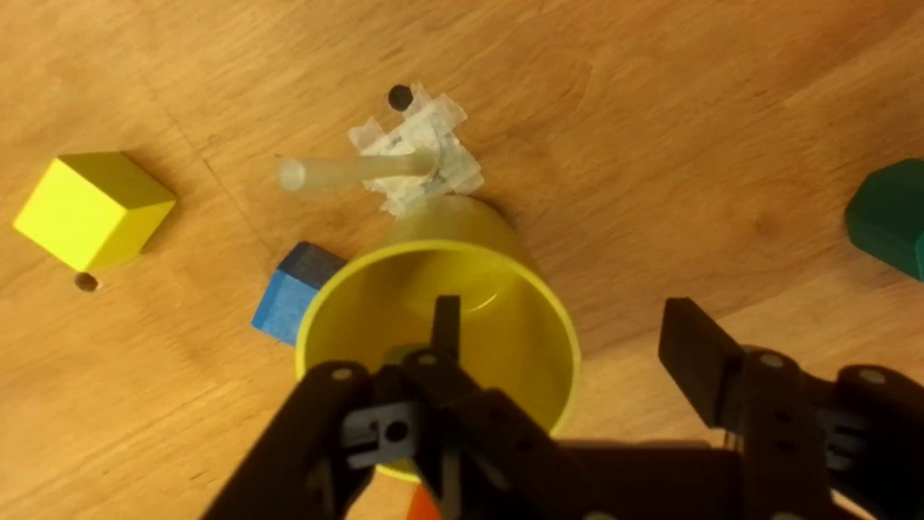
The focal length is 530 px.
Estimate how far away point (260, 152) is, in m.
0.207
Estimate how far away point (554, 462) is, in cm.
8.1
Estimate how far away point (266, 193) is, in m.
0.214
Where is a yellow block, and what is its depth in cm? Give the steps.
Position in the image: (86, 214)
Edge pixels: (60, 259), (130, 158)
Size in pixels = √((130 - 60)² + (259 - 158)²) = 123 px
True size ≈ 4.5 cm
Distance from the camera = focal length · true size / size in pixels = 530 · 4.5 / 123 = 19.4 cm
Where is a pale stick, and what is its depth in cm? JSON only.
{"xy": [354, 170], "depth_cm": 13.9}
